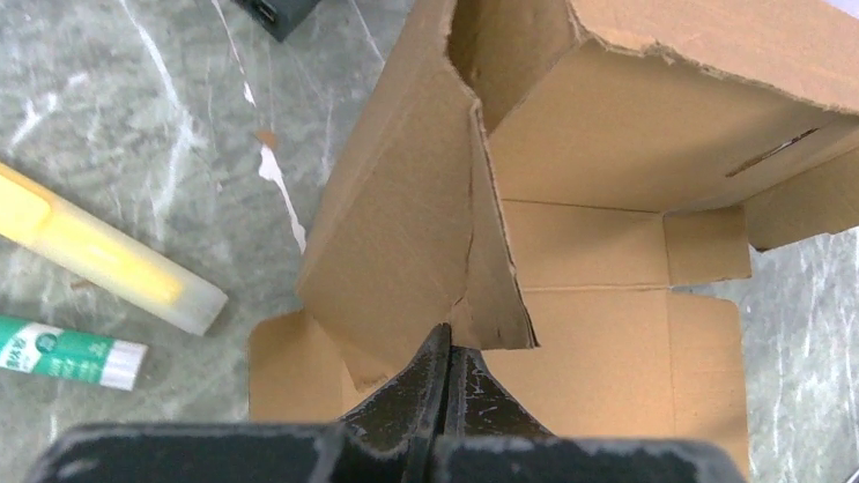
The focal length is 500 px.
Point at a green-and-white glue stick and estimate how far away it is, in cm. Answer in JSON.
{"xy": [32, 347], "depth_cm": 18.9}
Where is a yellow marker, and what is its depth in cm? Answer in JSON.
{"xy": [29, 214], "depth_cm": 19.2}
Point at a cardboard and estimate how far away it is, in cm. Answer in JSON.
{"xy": [598, 218], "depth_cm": 34.0}
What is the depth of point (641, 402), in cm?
34.1
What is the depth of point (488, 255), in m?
0.12
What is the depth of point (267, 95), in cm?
25.5
